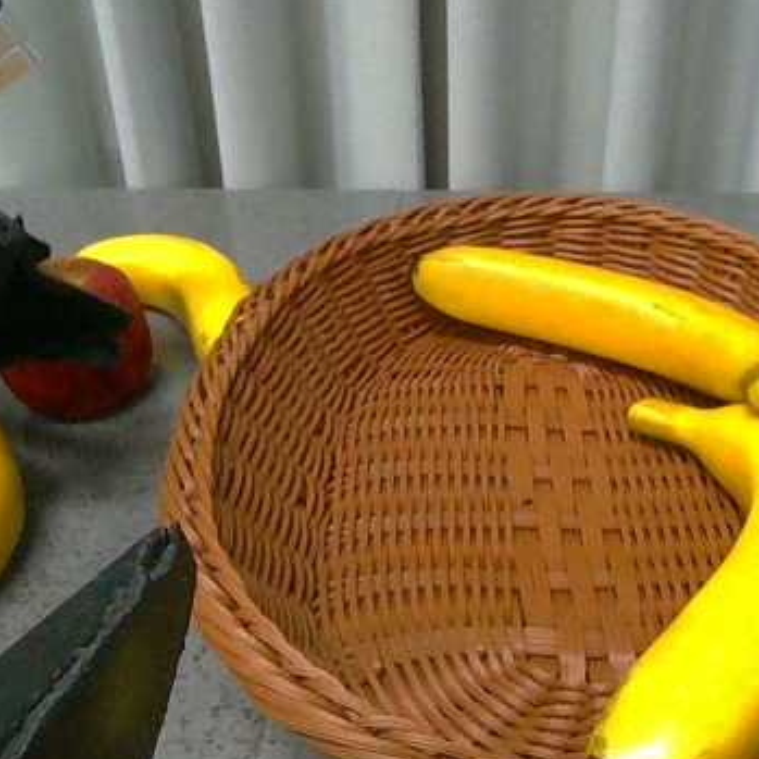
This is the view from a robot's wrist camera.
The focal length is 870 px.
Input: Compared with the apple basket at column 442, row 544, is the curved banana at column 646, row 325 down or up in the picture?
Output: up
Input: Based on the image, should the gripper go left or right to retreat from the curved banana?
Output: left
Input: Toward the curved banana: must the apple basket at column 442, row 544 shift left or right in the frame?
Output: right
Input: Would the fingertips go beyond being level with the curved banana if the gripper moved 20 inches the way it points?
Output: Yes.
